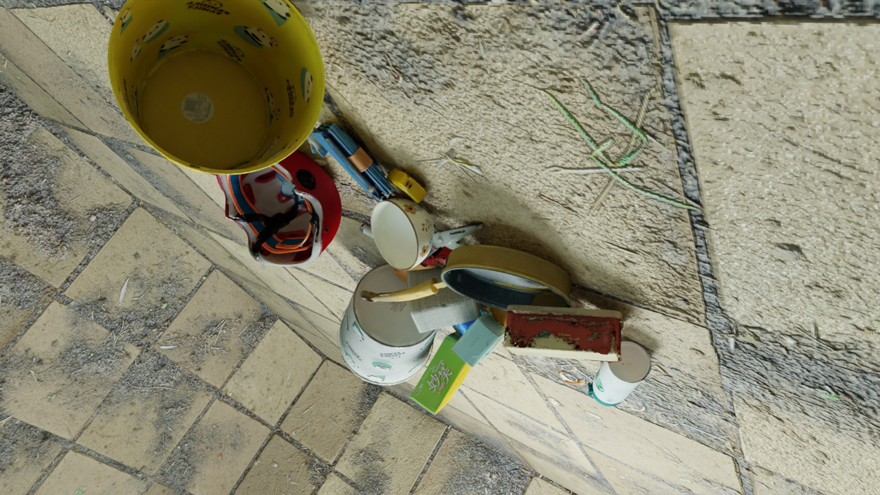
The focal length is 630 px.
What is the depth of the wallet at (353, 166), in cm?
94.7
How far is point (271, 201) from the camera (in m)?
1.056
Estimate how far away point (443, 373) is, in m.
1.360
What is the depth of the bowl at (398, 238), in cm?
97.8
